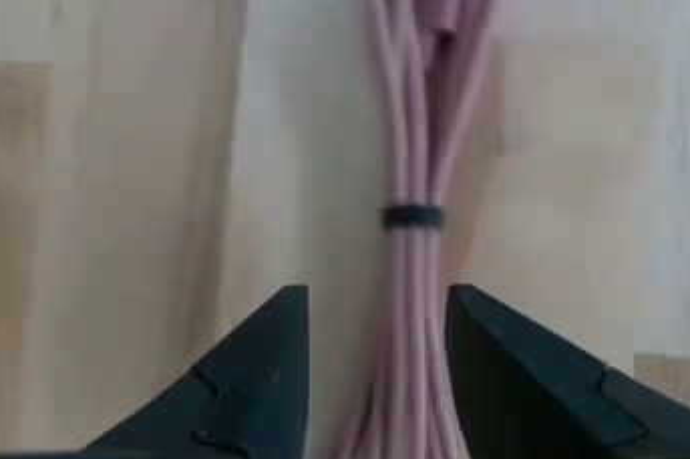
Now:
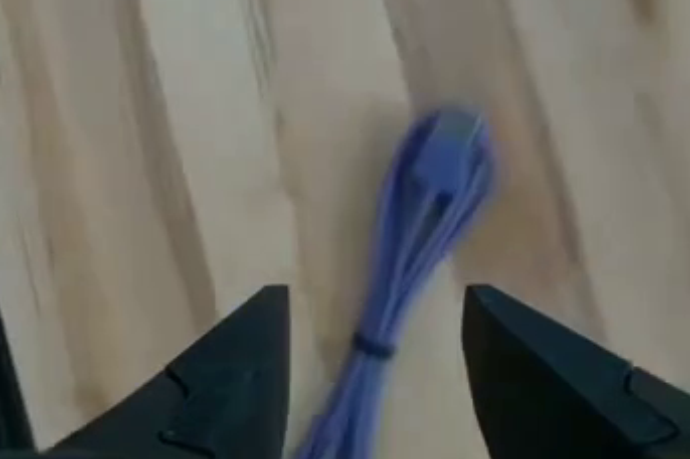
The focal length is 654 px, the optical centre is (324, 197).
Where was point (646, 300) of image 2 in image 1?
out of view
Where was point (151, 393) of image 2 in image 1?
on the gripper
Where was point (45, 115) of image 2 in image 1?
out of view
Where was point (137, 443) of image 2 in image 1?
on the gripper
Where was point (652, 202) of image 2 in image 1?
out of view
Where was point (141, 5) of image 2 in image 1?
[223, 240]
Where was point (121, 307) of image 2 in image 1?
out of view
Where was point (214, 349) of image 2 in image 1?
on the gripper
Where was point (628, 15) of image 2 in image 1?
out of view
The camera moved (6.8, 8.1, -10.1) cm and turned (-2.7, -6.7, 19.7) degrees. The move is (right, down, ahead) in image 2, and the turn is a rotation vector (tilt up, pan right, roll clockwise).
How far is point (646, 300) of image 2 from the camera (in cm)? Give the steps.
Match in image 1: out of view, so can't triangulate
Estimated depth ≈ 22.1 cm
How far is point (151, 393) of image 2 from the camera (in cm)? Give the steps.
Match in image 1: it moves with the camera, so can't triangulate
Estimated depth ≈ 6.8 cm
